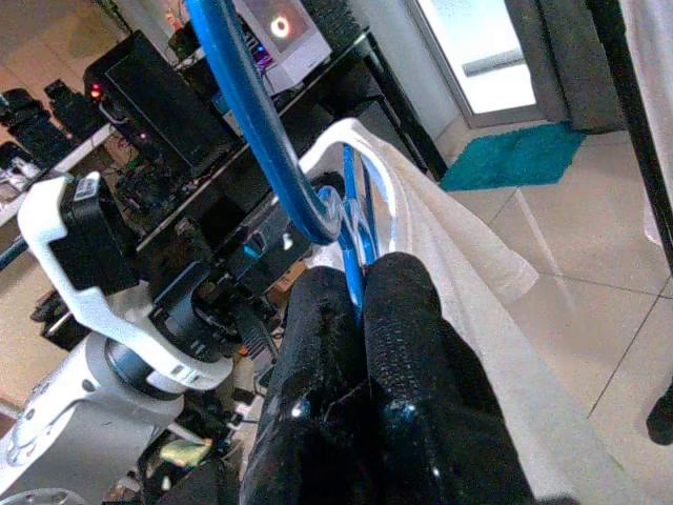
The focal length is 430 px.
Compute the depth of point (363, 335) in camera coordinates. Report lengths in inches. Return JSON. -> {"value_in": 2.9}
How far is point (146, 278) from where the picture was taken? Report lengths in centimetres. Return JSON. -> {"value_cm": 16.5}
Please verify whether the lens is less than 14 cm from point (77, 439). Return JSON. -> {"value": false}
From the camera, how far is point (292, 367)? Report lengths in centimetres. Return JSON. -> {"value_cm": 6.4}
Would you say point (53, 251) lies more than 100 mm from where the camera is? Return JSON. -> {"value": true}
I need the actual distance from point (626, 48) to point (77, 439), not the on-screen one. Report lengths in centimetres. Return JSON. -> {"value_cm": 61.9}
